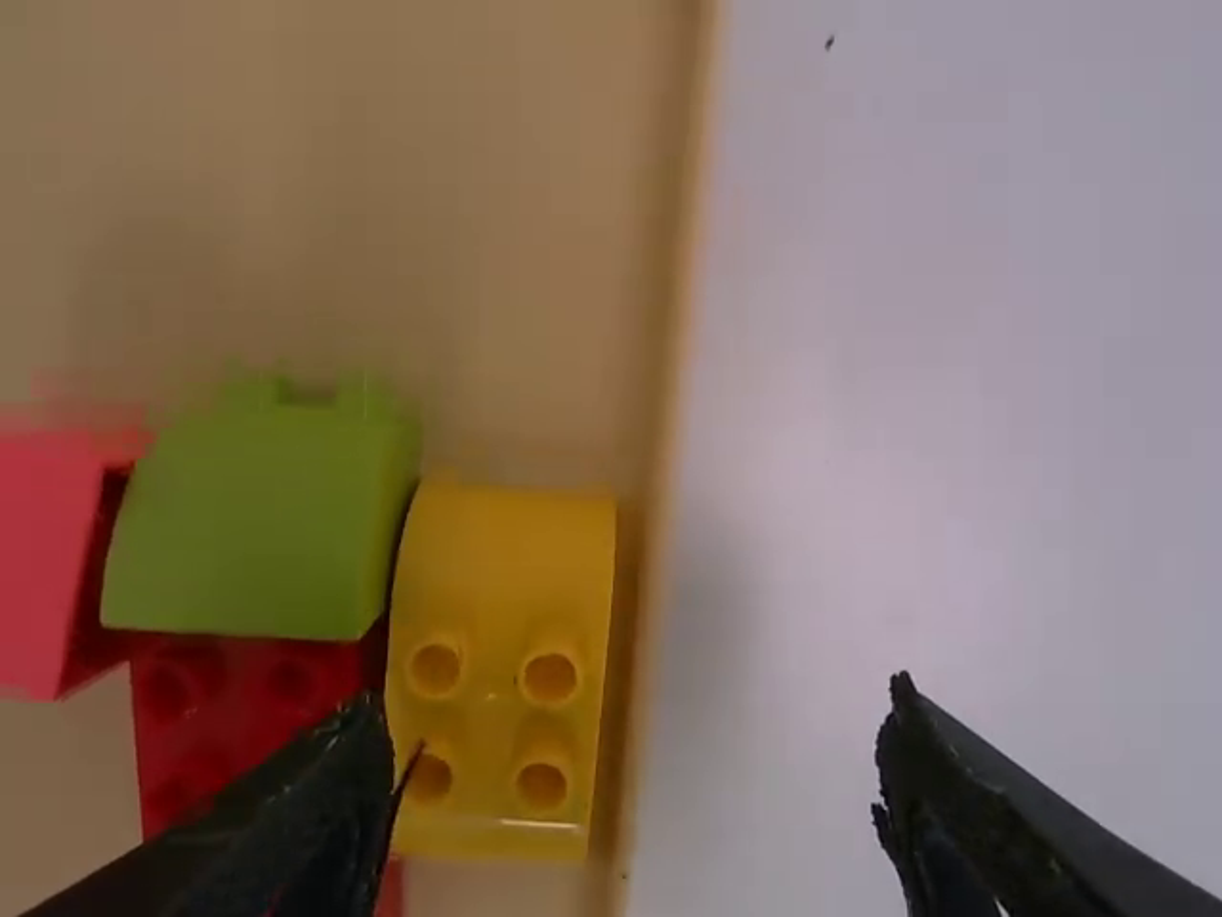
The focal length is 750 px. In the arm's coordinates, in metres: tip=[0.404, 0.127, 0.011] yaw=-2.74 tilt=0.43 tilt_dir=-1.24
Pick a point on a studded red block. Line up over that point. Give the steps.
Studded red block: pixel (237, 717)
Going straight down, the gripper lands at: (624, 659)
Offset right in the picture ≈ -0.055 m
Offset up in the picture ≈ -0.003 m
Picture right, in the arm's axes = (cos(yaw), sin(yaw)) = (cos(-2.74), sin(-2.74)) = (-0.920, -0.391)
Picture up, in the arm's axes = (-sin(yaw), cos(yaw)) = (0.391, -0.920)
Move = offset right × picture right + offset up × picture up = -0.055 × (-0.920, -0.391) + (-0.003) × (0.391, -0.920) = (0.049, 0.024) m
Target = tip + move = (0.404, 0.127) + (0.049, 0.024) = (0.453, 0.151) m
Distance to move = √(0.049² + 0.024²) = 0.055 m
Lined up already (within 0.02 m)? 0.055 ≥ 0.02, so no
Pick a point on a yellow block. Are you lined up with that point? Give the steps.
Yellow block: pixel (508, 667)
Going straight down, the gripper lands at: (624, 659)
Offset right in the picture ≈ -0.016 m
Offset up in the picture ≈ 0.005 m
Picture right, in the arm's axes = (cos(yaw), sin(yaw)) = (cos(-2.74), sin(-2.74)) = (-0.920, -0.391)
Picture up, in the arm's axes = (-sin(yaw), cos(yaw)) = (0.391, -0.920)
Move = offset right × picture right + offset up × picture up = -0.016 × (-0.920, -0.391) + 0.005 × (0.391, -0.920) = (0.017, 0.002) m
Target = tip + move = (0.404, 0.127) + (0.017, 0.002) = (0.421, 0.129) m
Distance to move = √(0.017² + 0.002²) = 0.017 m
Lined up (within 0.02 m)? 0.017 < 0.02, so yes
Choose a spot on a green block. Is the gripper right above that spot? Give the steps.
Green block: pixel (258, 507)
Going straight down, the gripper lands at: (624, 659)
Offset right in the picture ≈ -0.049 m
Offset up in the picture ≈ 0.028 m
Picture right, in the arm's axes = (cos(yaw), sin(yaw)) = (cos(-2.74), sin(-2.74)) = (-0.920, -0.391)
Picture up, in the arm's axes = (-sin(yaw), cos(yaw)) = (0.391, -0.920)
Move = offset right × picture right + offset up × picture up = -0.049 × (-0.920, -0.391) + 0.028 × (0.391, -0.920) = (0.056, -0.007) m
Target = tip + move = (0.404, 0.127) + (0.056, -0.007) = (0.460, 0.120) m
Distance to move = √(0.056² + (-0.007)²) = 0.056 m
Lined up (within 0.02 m)? 0.056 ≥ 0.02, so no
